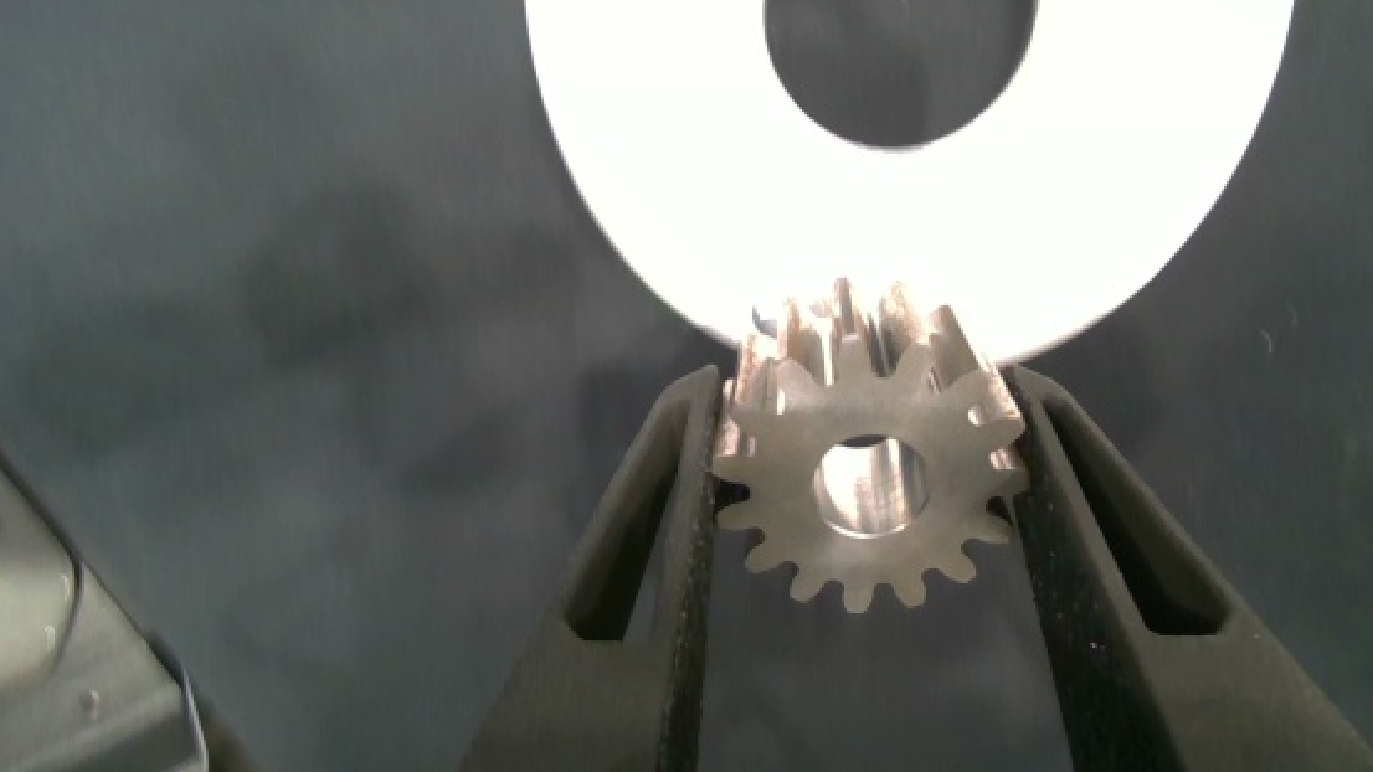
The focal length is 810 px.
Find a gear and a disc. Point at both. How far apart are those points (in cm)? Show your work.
Gear: pixel (867, 430), depth ≈ 10.1 cm
Disc: pixel (1024, 217), depth ≈ 15.5 cm
Gap across the image ≈ 5.5 cm
Depth gap = 15.5 − 10.1 = 5.4 cm
Straight-line distance = √(gap across the image² + depth gap²) = √(5.5² + 5.4²) = 7.7 cm
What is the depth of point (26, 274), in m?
0.181
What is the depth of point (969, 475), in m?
0.104
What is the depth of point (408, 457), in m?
0.191
